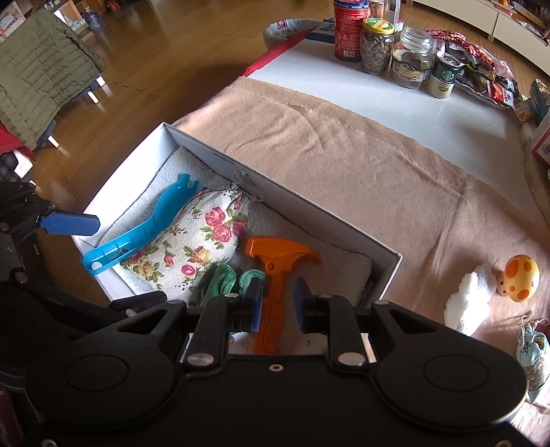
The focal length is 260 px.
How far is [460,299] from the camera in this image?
0.723ft

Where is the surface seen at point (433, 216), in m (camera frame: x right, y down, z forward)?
(0.199, -0.020, 0.289)

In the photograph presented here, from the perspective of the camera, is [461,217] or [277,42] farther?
[277,42]

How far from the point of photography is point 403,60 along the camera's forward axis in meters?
0.344

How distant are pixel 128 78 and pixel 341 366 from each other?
1.827 m

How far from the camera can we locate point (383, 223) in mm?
295

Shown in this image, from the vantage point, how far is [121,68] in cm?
133.2

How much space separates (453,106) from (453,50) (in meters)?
0.154

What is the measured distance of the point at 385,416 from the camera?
39mm

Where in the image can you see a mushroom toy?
(518,279)

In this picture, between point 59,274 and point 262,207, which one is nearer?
point 262,207

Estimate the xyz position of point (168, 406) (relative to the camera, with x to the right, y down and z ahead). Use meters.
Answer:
(-0.023, 0.037, 0.041)

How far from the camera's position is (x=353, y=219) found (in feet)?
0.992

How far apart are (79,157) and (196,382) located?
1452 millimetres

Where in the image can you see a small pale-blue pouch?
(530, 354)

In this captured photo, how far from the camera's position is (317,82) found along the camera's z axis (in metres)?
0.410

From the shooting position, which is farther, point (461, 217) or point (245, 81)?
point (245, 81)

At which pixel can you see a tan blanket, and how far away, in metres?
[343, 154], 0.338 metres

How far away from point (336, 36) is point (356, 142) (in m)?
0.268

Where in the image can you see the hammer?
[275, 254]

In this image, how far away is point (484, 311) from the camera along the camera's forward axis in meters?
0.223
